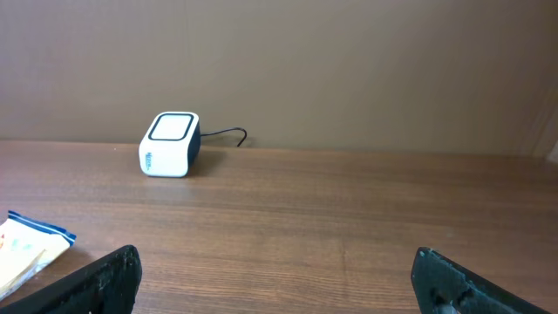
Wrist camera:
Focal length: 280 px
Q1. From this vantage point, how far off is the wall seen at [225, 133]? [millimetres]
A1. 640

Q2. does the spot at pixel [253, 30] sit further than 300 millimetres away from the lens
Write 1 for yes and 0 for no.
A2. 1

Q3. How far is the spot at pixel [129, 111] from where the picture was taken? [millimetres]
A3. 635

Q4. Along the viewing direction, how far away is the spot at pixel [502, 286]? [millimetres]
A4. 306

Q5. distance from camera to the spot at pixel [424, 238]? [millimetres]
A5. 374

Q6. does the camera sit more than 200 millimetres from the spot at pixel [471, 86]
Write 1 for yes and 0 for no.
A6. 1

